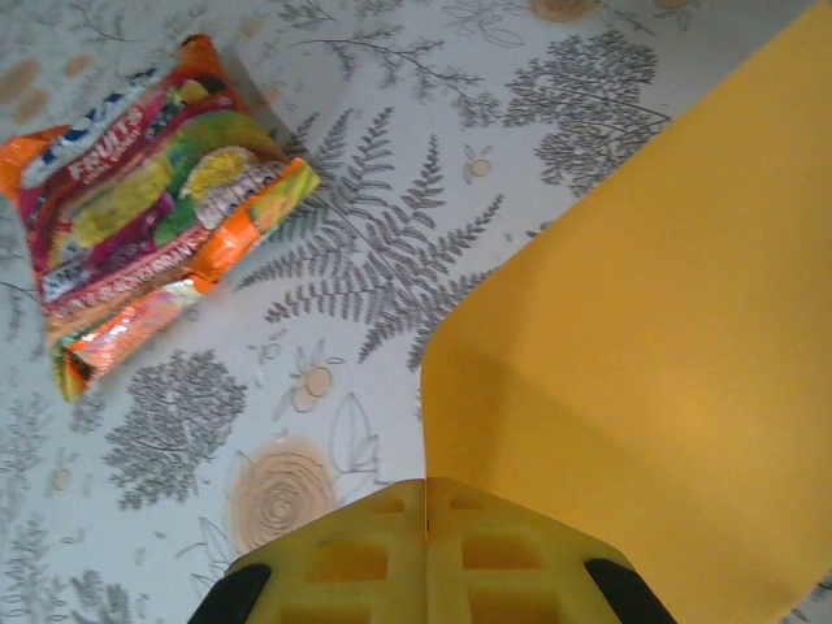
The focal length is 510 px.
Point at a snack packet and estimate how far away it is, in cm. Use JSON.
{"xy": [143, 234], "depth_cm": 19.3}
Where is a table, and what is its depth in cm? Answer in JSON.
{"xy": [364, 261], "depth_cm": 19.4}
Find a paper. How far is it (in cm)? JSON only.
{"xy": [650, 324], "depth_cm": 14.3}
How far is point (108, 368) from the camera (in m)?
0.202
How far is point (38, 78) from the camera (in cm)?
33.3
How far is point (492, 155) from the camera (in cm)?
19.5
